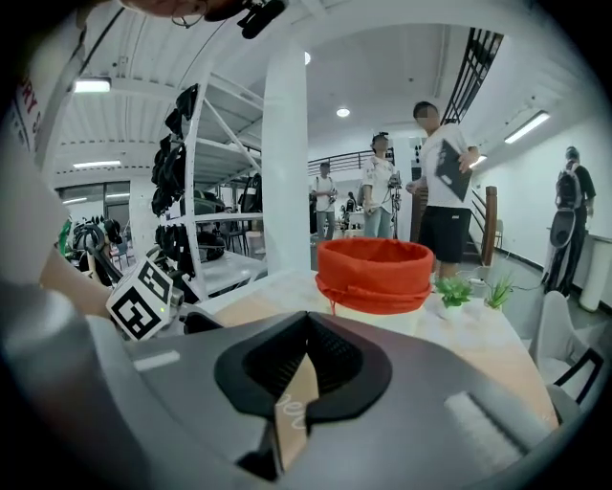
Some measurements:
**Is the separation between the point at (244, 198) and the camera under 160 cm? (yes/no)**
Yes

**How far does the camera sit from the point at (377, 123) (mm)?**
4820 mm

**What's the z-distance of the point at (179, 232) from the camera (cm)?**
57.3 cm

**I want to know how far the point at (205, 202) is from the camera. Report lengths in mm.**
1027 mm

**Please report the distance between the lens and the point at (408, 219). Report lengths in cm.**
207.4 cm

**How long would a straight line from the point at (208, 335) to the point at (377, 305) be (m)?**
0.156 m

